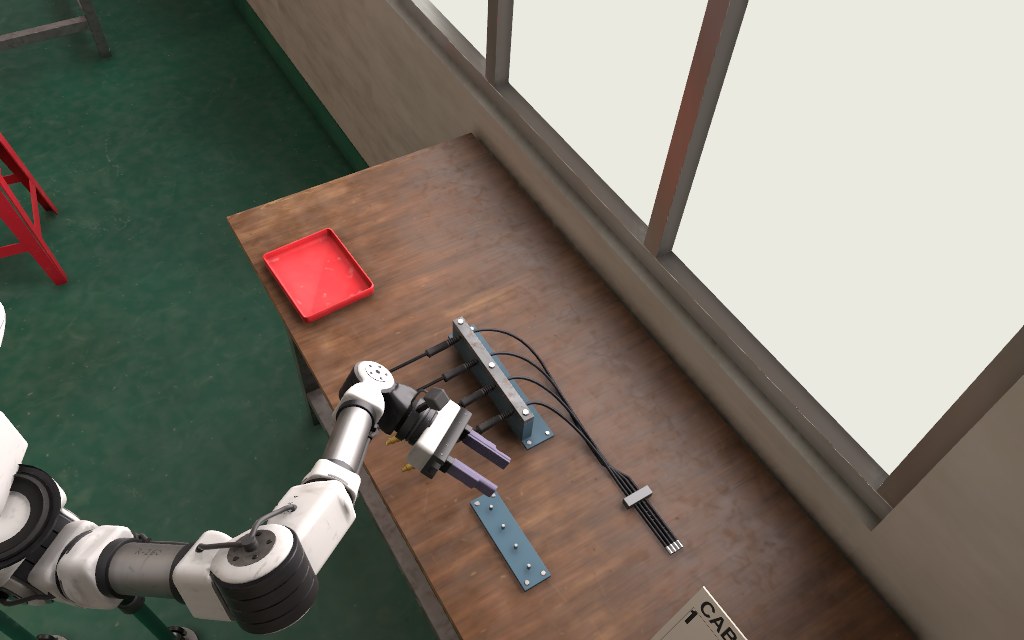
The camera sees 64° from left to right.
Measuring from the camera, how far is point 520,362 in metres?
1.52

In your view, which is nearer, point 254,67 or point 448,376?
point 448,376

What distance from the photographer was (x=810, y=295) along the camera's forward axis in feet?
4.14

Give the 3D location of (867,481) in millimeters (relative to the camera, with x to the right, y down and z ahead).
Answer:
(547, 248, 1256)

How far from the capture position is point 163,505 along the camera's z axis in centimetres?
210.5

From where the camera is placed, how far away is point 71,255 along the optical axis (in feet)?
8.55

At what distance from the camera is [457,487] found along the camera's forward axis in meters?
1.35

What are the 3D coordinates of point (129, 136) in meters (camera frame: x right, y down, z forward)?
(-1.391, -0.667, 2.971)

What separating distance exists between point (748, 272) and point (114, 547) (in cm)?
101.5

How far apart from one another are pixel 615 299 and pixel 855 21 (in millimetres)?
733

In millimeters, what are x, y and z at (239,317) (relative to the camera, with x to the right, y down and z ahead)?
(-831, -8, 2492)

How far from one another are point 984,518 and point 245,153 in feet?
8.56

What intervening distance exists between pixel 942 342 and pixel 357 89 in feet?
6.43

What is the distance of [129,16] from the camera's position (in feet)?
11.27

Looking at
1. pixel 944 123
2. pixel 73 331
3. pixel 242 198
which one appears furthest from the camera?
pixel 242 198

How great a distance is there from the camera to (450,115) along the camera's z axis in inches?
79.16

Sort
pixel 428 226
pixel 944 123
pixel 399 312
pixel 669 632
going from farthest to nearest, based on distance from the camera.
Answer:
pixel 428 226
pixel 399 312
pixel 669 632
pixel 944 123

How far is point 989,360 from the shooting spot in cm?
103.0

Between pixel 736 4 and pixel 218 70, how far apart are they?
2.64 metres

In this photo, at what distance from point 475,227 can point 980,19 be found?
103.8cm

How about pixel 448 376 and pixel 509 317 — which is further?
pixel 509 317

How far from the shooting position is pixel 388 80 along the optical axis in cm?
228.8

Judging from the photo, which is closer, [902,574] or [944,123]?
[944,123]
